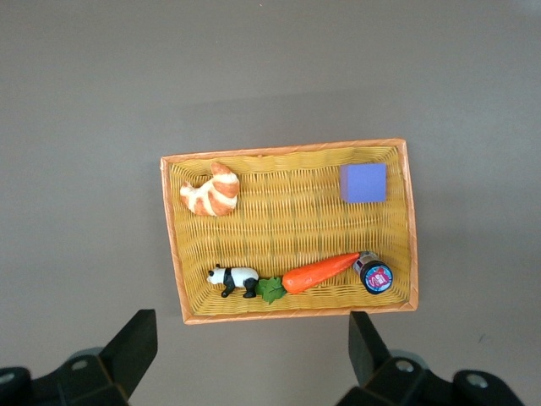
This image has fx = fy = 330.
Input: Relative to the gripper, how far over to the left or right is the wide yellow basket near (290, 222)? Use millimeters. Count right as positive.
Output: +40
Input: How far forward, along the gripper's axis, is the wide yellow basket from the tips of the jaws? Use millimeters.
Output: 427
